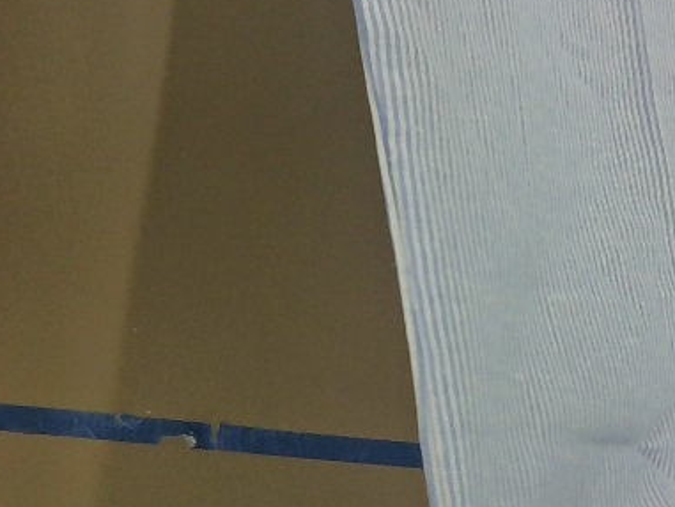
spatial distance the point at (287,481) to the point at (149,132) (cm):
14
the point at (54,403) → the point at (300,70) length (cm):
15
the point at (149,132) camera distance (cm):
30
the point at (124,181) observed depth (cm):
30
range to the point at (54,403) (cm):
30
